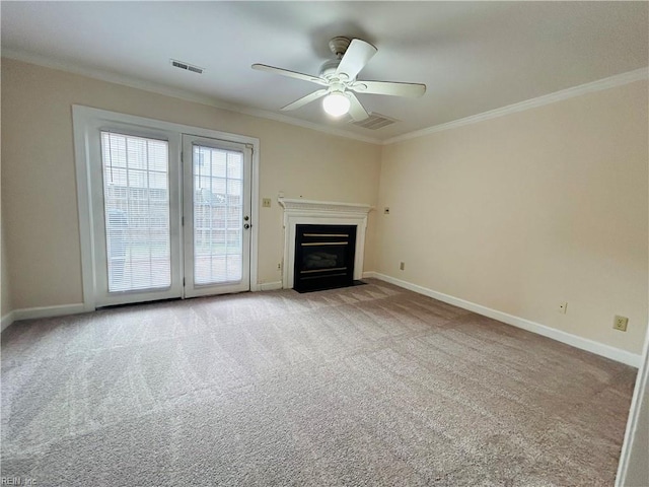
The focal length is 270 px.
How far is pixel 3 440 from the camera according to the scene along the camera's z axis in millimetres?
1333

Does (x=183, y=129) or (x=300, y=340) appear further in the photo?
(x=183, y=129)

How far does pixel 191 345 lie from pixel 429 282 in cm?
317

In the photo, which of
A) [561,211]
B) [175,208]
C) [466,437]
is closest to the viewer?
[466,437]

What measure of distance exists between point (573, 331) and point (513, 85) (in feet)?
7.94

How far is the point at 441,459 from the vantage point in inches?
53.5

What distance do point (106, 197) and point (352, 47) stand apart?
281cm

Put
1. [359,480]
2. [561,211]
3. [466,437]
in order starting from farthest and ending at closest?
[561,211], [466,437], [359,480]

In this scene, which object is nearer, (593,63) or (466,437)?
(466,437)

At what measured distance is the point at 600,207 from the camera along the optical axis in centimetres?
245

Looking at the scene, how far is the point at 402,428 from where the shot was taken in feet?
5.04

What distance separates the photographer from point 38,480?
1159 millimetres

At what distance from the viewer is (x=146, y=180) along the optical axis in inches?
118

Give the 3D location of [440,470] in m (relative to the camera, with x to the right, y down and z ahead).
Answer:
(0.56, 1.08, 1.30)

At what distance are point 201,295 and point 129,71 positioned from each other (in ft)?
8.26

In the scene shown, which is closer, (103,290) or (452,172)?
(103,290)

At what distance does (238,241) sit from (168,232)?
0.83m

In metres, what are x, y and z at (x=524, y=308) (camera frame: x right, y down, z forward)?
(2.19, 0.72, 2.97)

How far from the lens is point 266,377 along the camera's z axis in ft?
6.31

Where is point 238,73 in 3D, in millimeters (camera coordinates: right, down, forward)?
(-821, -1627, 2600)

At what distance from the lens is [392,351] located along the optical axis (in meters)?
2.36

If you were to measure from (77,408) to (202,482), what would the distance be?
3.20ft

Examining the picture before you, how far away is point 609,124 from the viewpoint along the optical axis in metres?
2.38
